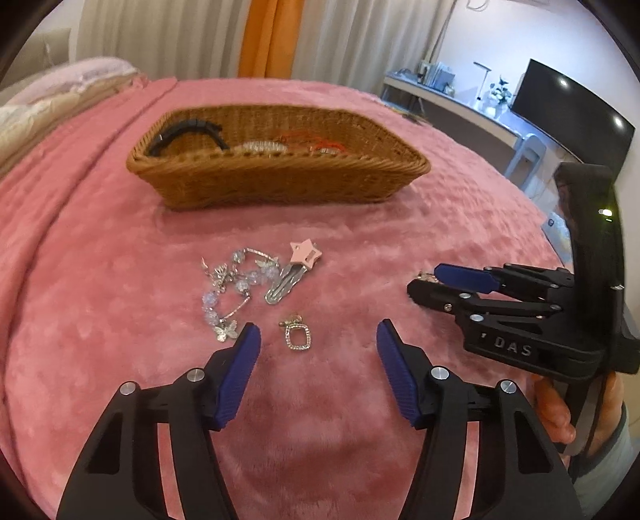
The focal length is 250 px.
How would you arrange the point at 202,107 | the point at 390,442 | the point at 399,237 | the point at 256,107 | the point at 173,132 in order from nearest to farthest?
the point at 390,442
the point at 173,132
the point at 399,237
the point at 202,107
the point at 256,107

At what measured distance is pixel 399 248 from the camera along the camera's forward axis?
0.21 m

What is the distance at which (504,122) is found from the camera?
1.26m

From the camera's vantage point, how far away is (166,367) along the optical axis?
0.10 m

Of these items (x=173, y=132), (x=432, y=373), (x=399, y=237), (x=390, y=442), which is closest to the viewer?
(x=432, y=373)

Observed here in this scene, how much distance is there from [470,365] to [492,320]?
62mm

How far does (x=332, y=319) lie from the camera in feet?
0.49

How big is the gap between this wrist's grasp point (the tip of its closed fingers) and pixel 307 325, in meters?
0.01

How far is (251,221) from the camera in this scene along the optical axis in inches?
7.72

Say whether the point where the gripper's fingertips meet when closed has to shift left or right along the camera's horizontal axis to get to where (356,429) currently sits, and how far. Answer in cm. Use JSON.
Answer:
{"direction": "right", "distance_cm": 1.9}

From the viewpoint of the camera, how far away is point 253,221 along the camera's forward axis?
0.20 m

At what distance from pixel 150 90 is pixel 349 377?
1.11 m

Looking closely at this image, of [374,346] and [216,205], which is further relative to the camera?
[216,205]

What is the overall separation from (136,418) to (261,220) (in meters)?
0.17

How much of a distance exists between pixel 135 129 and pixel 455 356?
583 mm

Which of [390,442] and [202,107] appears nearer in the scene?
[390,442]

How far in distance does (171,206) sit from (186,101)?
0.56m

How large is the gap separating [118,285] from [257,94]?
737mm

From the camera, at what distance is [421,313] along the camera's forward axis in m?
0.16

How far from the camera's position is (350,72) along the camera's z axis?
62.69 inches

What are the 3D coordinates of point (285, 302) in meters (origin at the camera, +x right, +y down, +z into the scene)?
(-0.021, 0.023, 0.151)

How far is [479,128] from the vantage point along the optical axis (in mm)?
1316

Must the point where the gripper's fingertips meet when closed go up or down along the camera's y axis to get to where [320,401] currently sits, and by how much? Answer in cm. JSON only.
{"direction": "down", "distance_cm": 3.5}

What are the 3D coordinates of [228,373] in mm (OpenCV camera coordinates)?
(-32, 38, 76)

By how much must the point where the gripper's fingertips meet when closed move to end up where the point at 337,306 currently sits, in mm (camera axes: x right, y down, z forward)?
(12, -9, 25)

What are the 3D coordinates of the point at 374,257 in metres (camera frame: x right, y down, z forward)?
(0.044, -0.006, 0.195)

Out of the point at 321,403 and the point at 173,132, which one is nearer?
the point at 321,403
